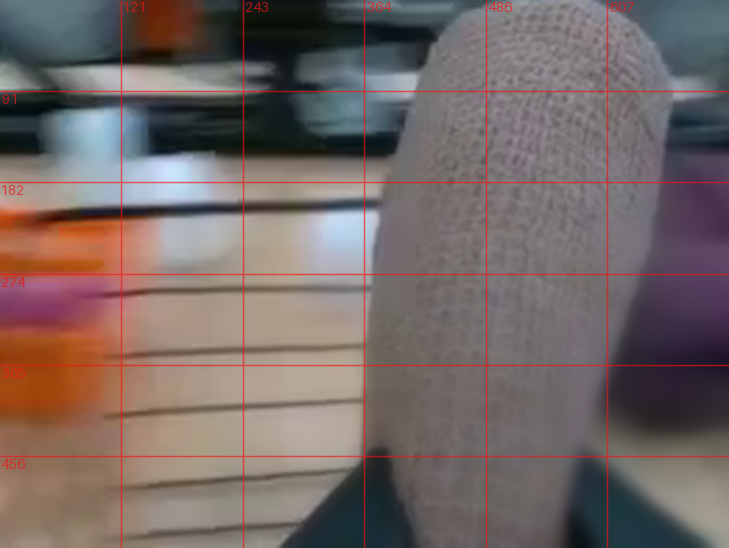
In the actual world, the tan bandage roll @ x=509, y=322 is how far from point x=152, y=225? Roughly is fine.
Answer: They're about 51 cm apart.
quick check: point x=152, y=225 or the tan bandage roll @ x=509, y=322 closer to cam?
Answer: The tan bandage roll @ x=509, y=322, by the look of it.
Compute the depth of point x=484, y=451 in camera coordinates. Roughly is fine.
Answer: About 9 cm from the camera.
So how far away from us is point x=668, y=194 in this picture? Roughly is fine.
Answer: Its depth is about 51 cm.
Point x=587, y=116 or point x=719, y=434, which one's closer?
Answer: Point x=587, y=116 is closer to the camera.
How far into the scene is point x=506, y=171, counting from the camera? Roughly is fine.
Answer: Somewhere near 11 cm.
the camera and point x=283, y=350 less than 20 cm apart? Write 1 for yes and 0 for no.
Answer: 0
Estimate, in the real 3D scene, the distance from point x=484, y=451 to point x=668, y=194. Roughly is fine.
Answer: Around 46 cm.
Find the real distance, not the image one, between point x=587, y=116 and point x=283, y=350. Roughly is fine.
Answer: Around 37 cm.
